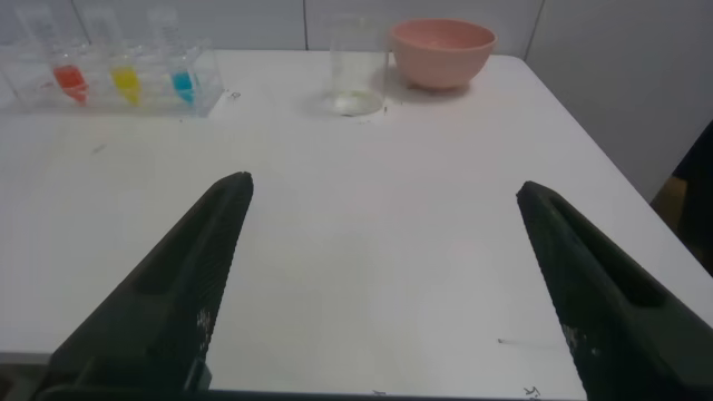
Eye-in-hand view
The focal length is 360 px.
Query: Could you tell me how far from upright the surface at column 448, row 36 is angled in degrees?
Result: Approx. 27 deg
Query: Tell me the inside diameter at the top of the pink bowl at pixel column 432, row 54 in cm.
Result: Approx. 14.2cm
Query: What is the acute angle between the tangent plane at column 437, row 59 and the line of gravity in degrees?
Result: Approx. 18 deg
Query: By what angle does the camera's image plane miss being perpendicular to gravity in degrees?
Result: Approx. 49 deg
